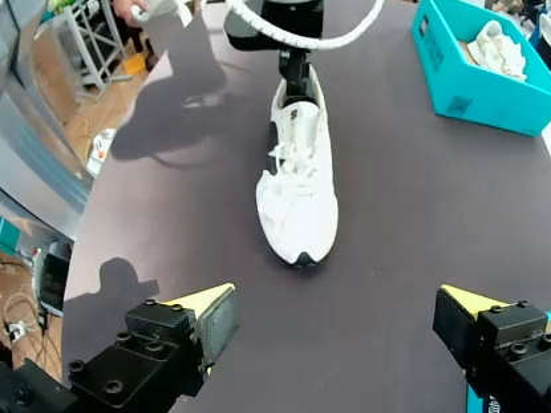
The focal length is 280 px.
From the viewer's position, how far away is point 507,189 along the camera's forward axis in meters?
0.389

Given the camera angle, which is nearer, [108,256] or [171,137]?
[108,256]

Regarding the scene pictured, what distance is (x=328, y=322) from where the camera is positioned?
33.8 centimetres

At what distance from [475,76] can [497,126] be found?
6.78 inches

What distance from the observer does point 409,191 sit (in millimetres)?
405

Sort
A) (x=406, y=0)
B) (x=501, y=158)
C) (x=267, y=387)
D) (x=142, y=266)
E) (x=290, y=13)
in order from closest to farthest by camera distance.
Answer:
(x=290, y=13), (x=267, y=387), (x=142, y=266), (x=501, y=158), (x=406, y=0)

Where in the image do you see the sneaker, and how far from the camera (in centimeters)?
[299,174], 34.5 centimeters

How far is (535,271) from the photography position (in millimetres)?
319

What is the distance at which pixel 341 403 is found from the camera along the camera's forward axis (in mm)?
290

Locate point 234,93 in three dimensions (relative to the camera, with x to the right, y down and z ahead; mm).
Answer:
(-88, -217, 516)

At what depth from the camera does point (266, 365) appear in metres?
0.321

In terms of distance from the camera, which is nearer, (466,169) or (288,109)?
(288,109)

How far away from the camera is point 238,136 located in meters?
0.470

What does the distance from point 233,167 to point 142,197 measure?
16.4 centimetres

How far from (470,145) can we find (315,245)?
14.95 inches

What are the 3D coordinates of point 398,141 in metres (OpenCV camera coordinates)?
(0.214, -0.114, 0.446)

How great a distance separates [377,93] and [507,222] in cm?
35.7

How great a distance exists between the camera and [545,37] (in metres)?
0.948
